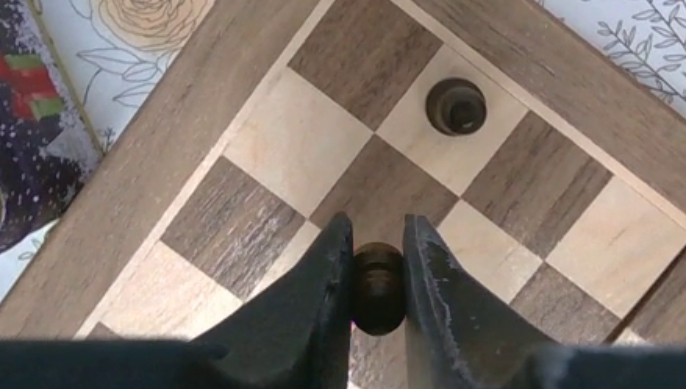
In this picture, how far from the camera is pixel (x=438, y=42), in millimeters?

Approximately 177 millimeters.

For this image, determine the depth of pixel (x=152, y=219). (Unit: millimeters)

193 millimeters from the camera.

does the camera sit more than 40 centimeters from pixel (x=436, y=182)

No.

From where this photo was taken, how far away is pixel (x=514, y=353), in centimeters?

About 7.3 centimeters.

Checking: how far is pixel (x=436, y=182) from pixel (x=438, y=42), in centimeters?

About 3.8 centimeters apart.

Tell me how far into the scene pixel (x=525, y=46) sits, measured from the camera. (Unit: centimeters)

Estimated at 17.6 centimeters.

